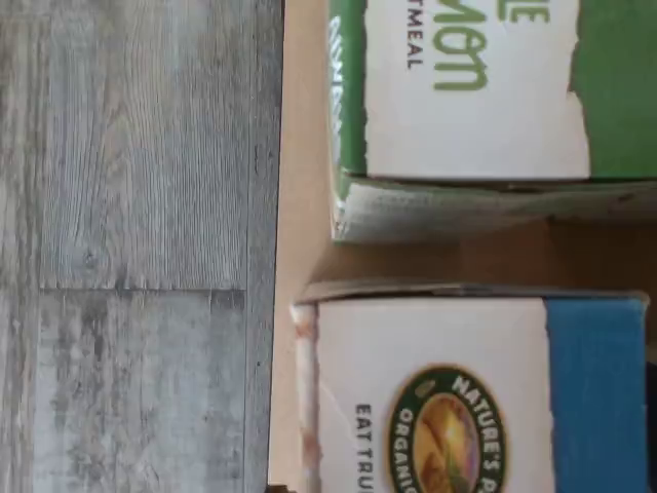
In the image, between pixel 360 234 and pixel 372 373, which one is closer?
pixel 372 373

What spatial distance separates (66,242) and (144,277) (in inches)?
2.16

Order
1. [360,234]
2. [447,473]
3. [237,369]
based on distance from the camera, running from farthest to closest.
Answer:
[237,369]
[360,234]
[447,473]

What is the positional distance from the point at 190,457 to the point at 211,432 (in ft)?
0.066

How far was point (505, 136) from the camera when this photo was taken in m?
0.115

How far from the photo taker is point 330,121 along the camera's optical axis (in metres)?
0.315

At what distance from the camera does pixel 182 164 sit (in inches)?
15.77

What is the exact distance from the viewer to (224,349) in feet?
1.292

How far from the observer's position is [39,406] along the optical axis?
0.394m

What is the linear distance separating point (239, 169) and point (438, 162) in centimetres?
30.0

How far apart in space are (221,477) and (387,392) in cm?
31.3

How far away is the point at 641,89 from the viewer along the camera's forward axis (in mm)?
116

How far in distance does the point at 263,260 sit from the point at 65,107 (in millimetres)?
163

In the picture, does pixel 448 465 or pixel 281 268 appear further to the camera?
pixel 281 268

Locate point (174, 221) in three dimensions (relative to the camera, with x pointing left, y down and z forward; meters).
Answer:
(0.105, -0.023, 0.399)

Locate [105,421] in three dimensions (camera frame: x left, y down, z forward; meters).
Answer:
(0.146, 0.103, 0.393)

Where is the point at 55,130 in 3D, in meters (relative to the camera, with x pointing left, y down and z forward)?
(0.182, -0.082, 0.403)

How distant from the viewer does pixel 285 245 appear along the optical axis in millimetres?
317

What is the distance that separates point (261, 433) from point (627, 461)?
0.305 metres

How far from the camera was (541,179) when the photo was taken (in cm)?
11.5

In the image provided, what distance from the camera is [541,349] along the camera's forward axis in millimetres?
112

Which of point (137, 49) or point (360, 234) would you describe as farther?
point (137, 49)

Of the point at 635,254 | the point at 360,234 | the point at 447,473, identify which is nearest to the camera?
the point at 447,473
